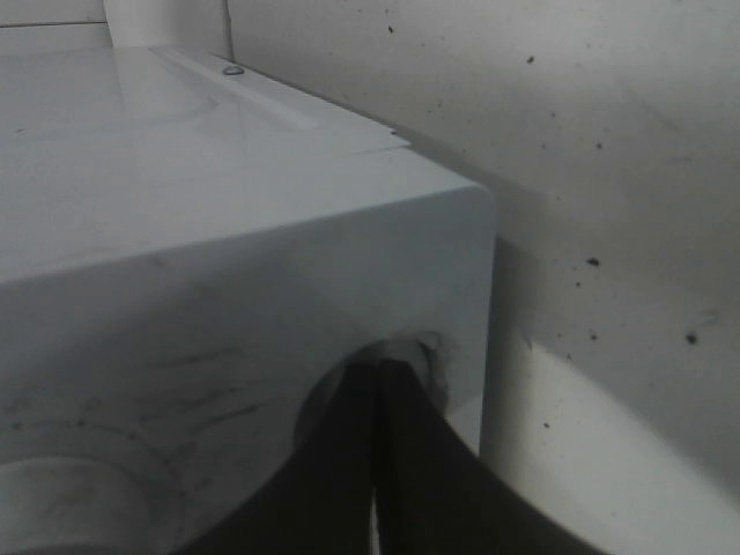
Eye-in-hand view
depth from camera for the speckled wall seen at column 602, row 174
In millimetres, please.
117 millimetres.
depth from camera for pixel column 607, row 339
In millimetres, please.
124 millimetres.
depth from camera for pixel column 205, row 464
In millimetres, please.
103 millimetres.
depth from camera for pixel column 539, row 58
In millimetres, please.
127 millimetres.
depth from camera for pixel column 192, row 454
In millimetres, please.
101 millimetres.
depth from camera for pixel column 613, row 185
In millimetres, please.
115 millimetres.
